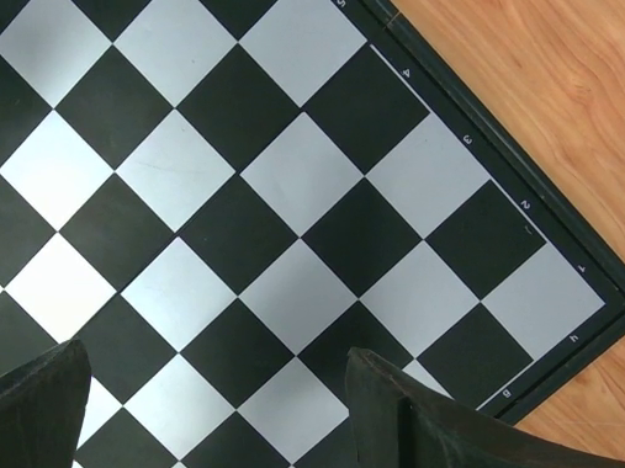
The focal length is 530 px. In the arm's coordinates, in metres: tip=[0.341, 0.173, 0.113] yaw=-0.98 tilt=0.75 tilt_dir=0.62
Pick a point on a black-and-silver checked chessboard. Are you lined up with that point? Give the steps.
Black-and-silver checked chessboard: pixel (196, 184)
Where the gripper would land if lowered vertically: (230, 312)
Offset right in the picture ≈ -0.013 m
Offset up in the picture ≈ 0.053 m
Picture right, in the arm's axes = (cos(yaw), sin(yaw)) = (cos(-0.98), sin(-0.98)) = (0.557, -0.830)
Picture up, in the arm's axes = (-sin(yaw), cos(yaw)) = (0.830, 0.557)
Move = offset right × picture right + offset up × picture up = -0.013 × (0.557, -0.830) + 0.053 × (0.830, 0.557) = (0.037, 0.040) m
Target = tip + move = (0.341, 0.173) + (0.037, 0.040) = (0.378, 0.213) m
Length of the move = √(0.037² + 0.040²) = 0.054 m
Lined up (within 0.02 m)? 0.054 ≥ 0.02, so no
